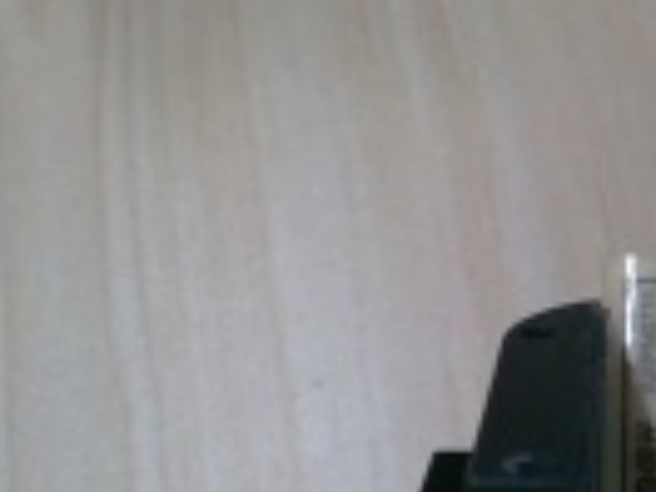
[request] is point <459, 305> more distant from the lens than point <618, 390>
(A) Yes (B) No
[reply] A
[request] I need to know which is nearer the camera, point <285, 57> or point <345, 429>.
(A) point <285, 57> (B) point <345, 429>
[reply] B
[request] For the log: distance between point <285, 325> and point <618, 390>?
(A) 5.3 cm (B) 10.0 cm
[reply] B
